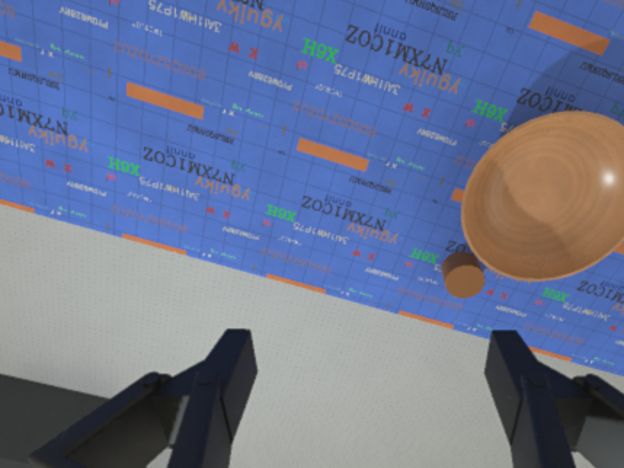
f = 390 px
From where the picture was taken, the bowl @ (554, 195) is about 367 millimeters away.
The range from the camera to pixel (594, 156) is 338 millimeters.
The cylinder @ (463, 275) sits 394 millimeters from the camera.
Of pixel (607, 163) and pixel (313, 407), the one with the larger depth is pixel (313, 407).
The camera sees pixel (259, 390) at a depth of 1589 millimeters.
